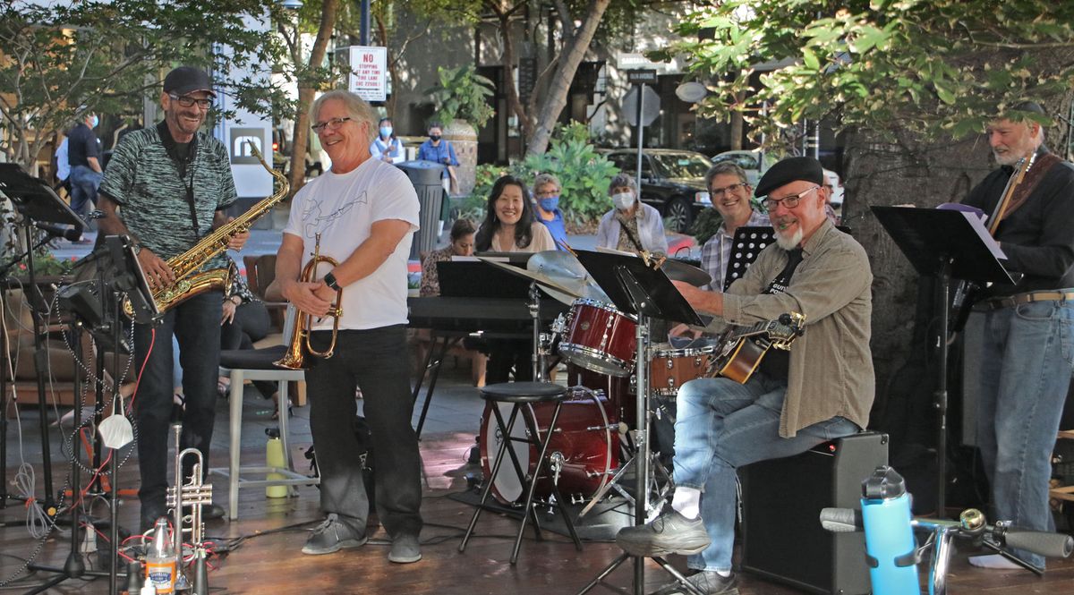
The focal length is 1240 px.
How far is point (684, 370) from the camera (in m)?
5.305
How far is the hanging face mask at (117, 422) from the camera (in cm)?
391.6
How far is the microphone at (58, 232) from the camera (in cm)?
606.2
